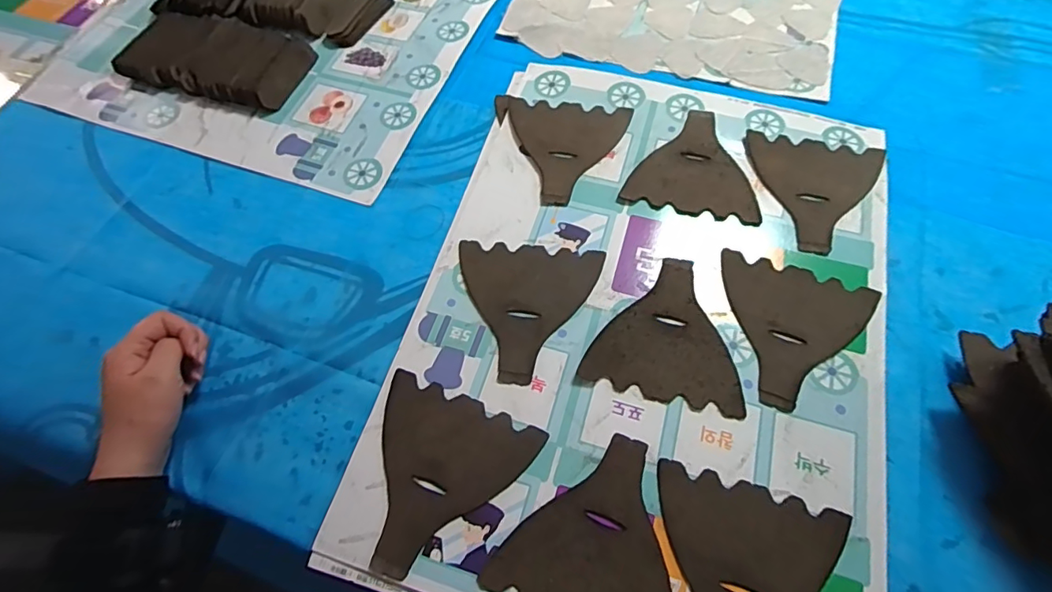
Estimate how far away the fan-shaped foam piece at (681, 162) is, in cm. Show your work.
Endpoints: (617, 200), (757, 201)
Real size ≈ 14.0 cm
Size in the image = √((757 − 617)² + (201 − 200)²) = 140 px
Focal length ≈ 510 px
Distance from the camera = focal length × real size / size in the image = 510 × 14.0 / 140 = 51.0 cm
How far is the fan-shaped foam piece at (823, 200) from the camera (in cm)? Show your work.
Endpoints: (745, 151), (885, 151)
Real size ≈ 13.6 cm
Size in the image = 885 − 745 = 140 px
Distance from the camera = focal length × real size / size in the image = 510 × 13.6 / 140 = 49.5 cm
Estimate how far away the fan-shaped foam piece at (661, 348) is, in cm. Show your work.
Endpoints: (577, 372), (738, 374)
Real size ≈ 13.7 cm
Size in the image = √((738 − 577)² + (374 − 372)²) = 161 px
Distance from the camera = focal length × real size / size in the image = 510 × 13.7 / 161 = 43.4 cm
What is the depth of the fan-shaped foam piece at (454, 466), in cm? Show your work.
Endpoints: (467, 395), (392, 579)
Real size ≈ 15.0 cm
Size in the image = √((467 − 392)² + (579 − 395)²) = 199 px
Distance from the camera = focal length × real size / size in the image = 510 × 15.0 / 199 = 38.4 cm
